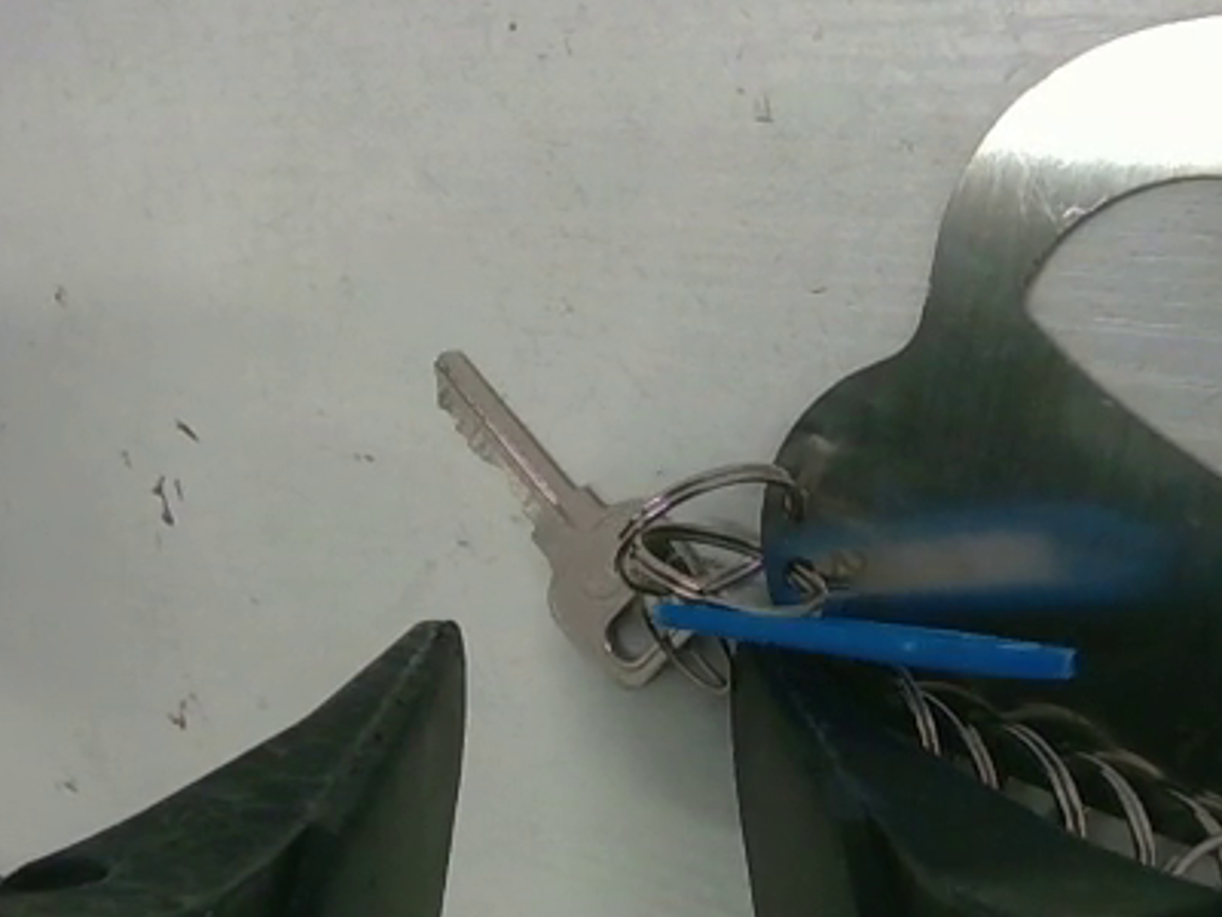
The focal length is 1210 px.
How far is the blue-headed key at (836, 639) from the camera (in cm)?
13.7
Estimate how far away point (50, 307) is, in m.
0.222
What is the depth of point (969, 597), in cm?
13.2
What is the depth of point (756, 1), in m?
0.133
